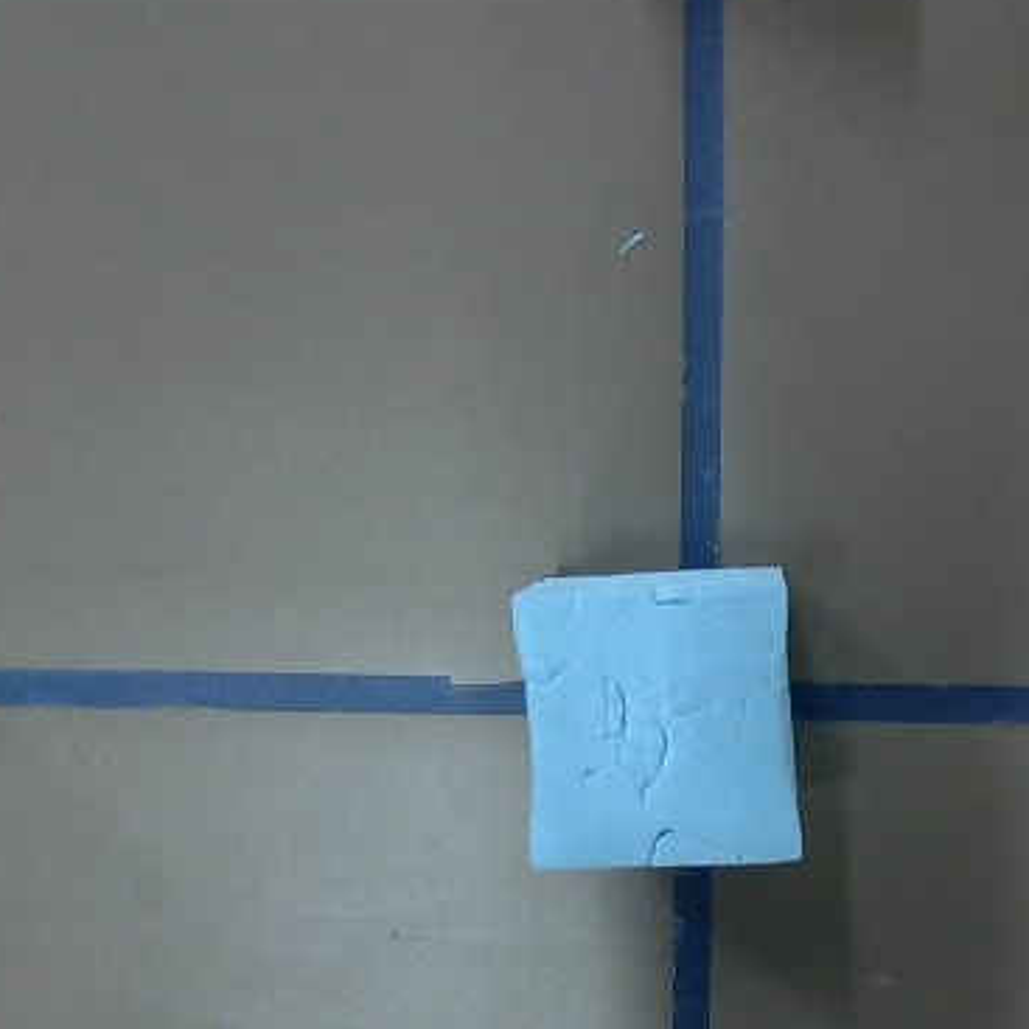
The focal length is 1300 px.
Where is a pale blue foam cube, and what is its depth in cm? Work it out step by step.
Pixel: (663, 764)
Endpoints: (648, 576), (665, 864)
Span in the image = √((665 - 648)² + (864 - 576)²) = 289 px
Actual span ≈ 6.2 cm
Distance = focal length · actual span / span in the image = 1300 · 6.2 / 289 = 27.9 cm
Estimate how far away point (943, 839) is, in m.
0.336
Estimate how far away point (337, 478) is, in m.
0.329
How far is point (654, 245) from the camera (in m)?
0.320
